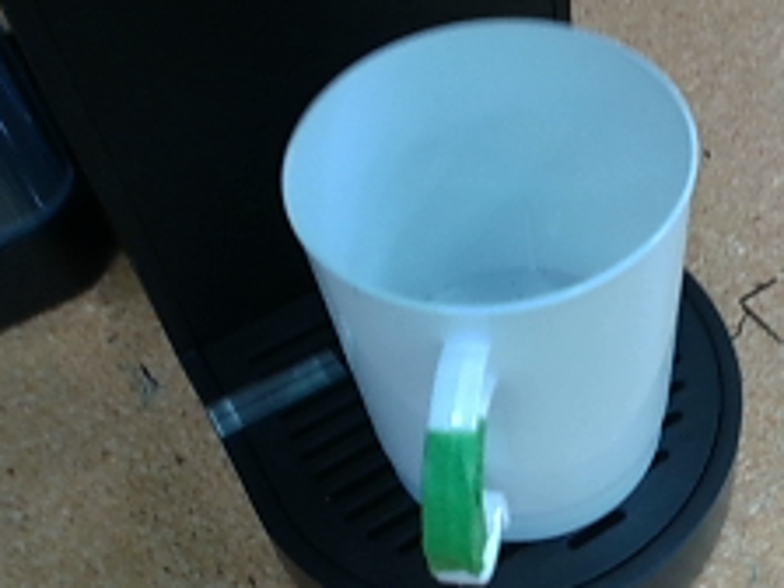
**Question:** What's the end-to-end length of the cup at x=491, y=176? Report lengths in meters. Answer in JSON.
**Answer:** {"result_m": 0.104}

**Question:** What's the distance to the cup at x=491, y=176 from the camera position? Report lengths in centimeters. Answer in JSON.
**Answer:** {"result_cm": 23.7}

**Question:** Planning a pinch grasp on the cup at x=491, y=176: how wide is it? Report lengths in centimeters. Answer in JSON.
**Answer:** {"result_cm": 6.8}

